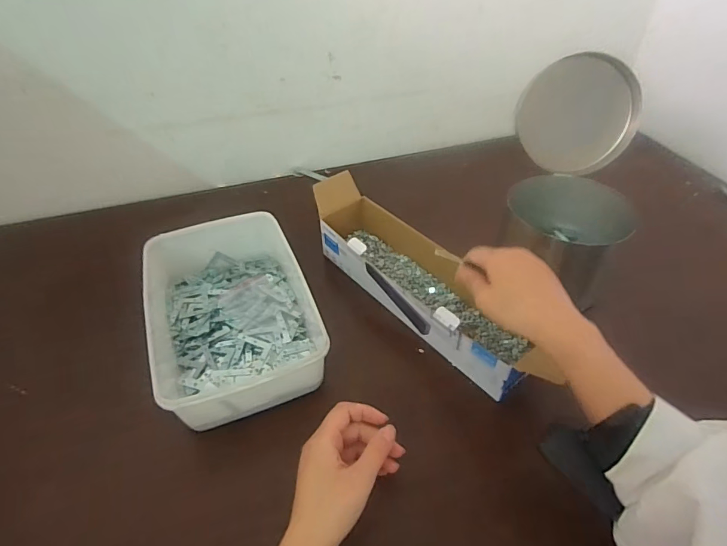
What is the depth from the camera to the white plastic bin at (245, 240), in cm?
52.9
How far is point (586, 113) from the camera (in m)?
0.57
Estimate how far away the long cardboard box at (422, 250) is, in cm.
56.4
